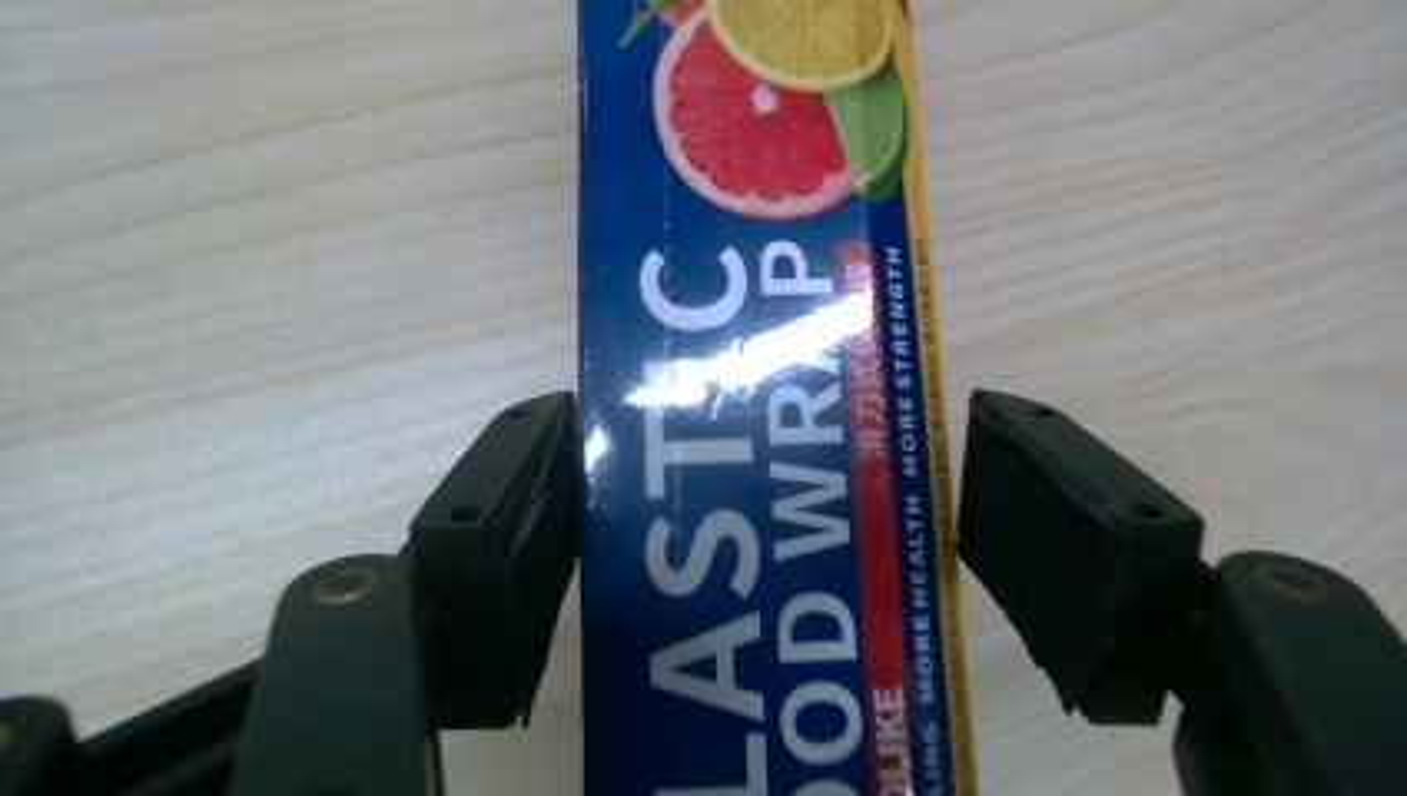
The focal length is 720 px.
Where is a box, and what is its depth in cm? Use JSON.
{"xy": [748, 333], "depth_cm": 9.3}
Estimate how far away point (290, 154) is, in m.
0.142
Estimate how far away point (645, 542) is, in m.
0.087
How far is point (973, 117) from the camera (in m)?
0.168
